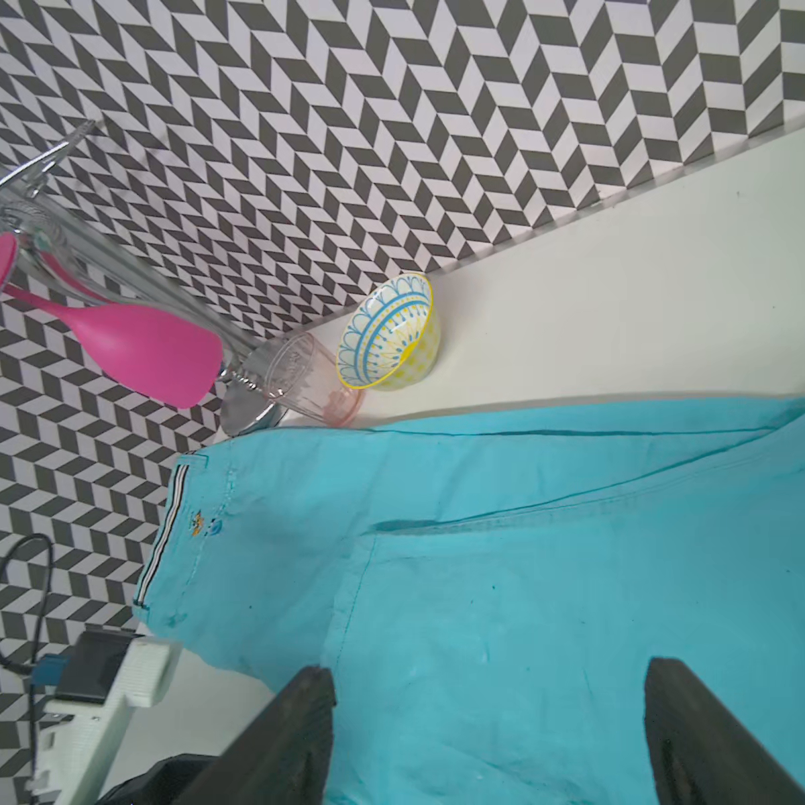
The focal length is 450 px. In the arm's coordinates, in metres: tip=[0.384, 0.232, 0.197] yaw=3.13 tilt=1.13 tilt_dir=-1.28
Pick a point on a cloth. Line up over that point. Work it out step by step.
Cloth: at (791, 560)
Where the gripper would land: (659, 709)
Gap right in the image: about 0.076 m
Gap up in the image: about 0.060 m
Image right, in the arm's axes = (cos(yaw), sin(yaw)) = (cos(3.13), sin(3.13)) = (-1.000, 0.012)
Image up, in the arm's axes = (-sin(yaw), cos(yaw)) = (-0.012, -1.000)
Move = gap right * image right + gap up * image up = 0.076 * (-1.000, 0.012) + 0.060 * (-0.012, -1.000) = (-0.077, -0.059) m
New position = tip + move = (0.384, 0.232) + (-0.077, -0.059) = (0.307, 0.173) m
Distance to move = sqrt((-0.077)^2 + (-0.059)^2) = 0.097 m
Already lined up (within 0.02 m)? 0.097 >= 0.02, so no
